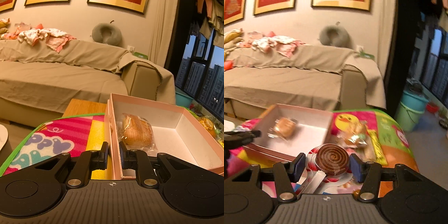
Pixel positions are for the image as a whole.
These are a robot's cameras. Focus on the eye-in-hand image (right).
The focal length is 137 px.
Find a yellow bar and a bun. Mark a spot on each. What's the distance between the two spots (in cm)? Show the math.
Yellow bar: at (377, 148), depth: about 37.7 cm
Bun: at (285, 127), depth: about 39.8 cm
Difference in the image plane: about 27.8 cm
Depth difference = 39.8 - 37.7 = 2.1 cm
Straight-line distance = sqrt(difference in the image plane^2 + depth difference^2) = sqrt(27.8^2 + 2.1^2) = 27.9 cm
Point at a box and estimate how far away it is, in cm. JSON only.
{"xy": [295, 110], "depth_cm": 43.9}
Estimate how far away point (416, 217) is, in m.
0.036
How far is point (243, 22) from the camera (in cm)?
138.4
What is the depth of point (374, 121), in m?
0.527
